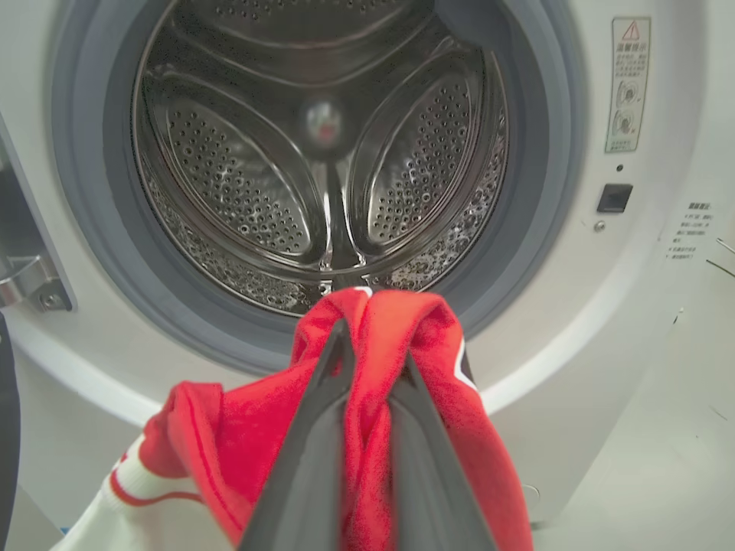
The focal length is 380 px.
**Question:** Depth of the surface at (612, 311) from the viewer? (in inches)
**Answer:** 11.7

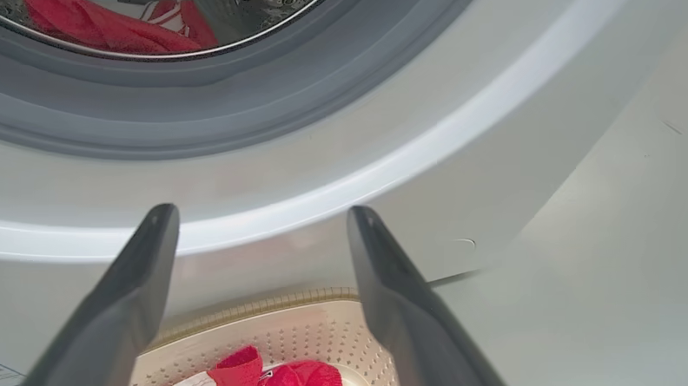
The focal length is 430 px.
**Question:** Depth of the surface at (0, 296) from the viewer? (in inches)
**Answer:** 10.3

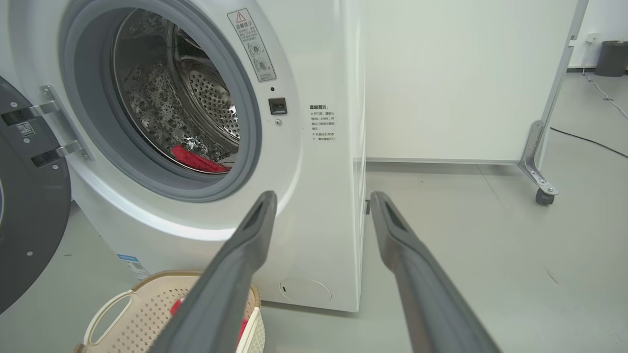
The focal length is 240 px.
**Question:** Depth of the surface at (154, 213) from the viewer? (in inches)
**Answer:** 18.4

